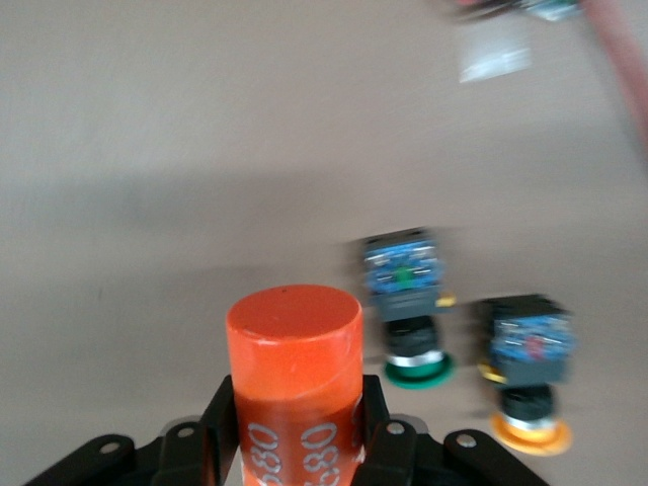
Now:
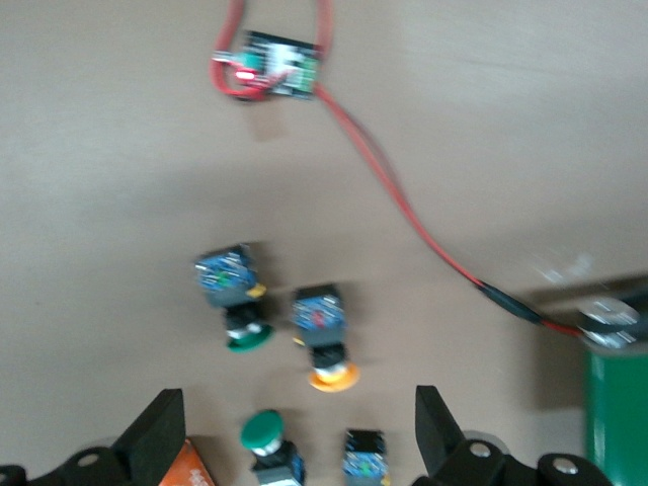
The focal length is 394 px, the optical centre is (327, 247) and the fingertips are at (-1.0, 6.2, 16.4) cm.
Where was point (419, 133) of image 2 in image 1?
out of view
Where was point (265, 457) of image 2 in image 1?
out of view
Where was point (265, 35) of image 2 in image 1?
out of view
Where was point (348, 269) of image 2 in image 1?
[562, 279]
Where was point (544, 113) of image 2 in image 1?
out of view
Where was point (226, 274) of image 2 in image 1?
[410, 271]
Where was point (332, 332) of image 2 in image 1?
[551, 368]
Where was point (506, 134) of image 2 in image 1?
out of view
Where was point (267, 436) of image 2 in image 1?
out of view
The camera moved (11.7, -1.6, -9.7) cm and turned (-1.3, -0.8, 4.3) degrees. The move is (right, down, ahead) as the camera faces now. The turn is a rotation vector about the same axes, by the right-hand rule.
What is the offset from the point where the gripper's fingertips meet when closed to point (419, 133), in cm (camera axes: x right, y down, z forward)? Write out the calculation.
In image 1: out of view, so can't triangulate
Depth ≈ 27.5 cm
Right of the camera = (x - centre x) · depth / focal length = (419 - 327) · 27.5 / 394 = 6.4 cm
Down from the camera = (y - centre y) · depth / focal length = (133 - 247) · 27.5 / 394 = -8.0 cm
From the fingertips = (right, down, depth) - fingertips = (6.4, -8.0, 27.5) - (-1.0, 6.2, 16.4) = (7.4, -14.2, 11.1) cm
Is that point where the fingertips would close? no
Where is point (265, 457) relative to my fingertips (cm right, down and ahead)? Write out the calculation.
In image 1: out of view, so can't triangulate
Depth ≈ 33.1 cm
Right of the camera ≈ -5.2 cm
Down from the camera ≈ 17.8 cm
From the fingertips = (right, down, depth) - fingertips = (-5.2, 17.8, 33.1) - (-1.0, 6.2, 16.4) = (-4.2, 11.6, 16.7) cm
Is that point where the fingertips would close? no
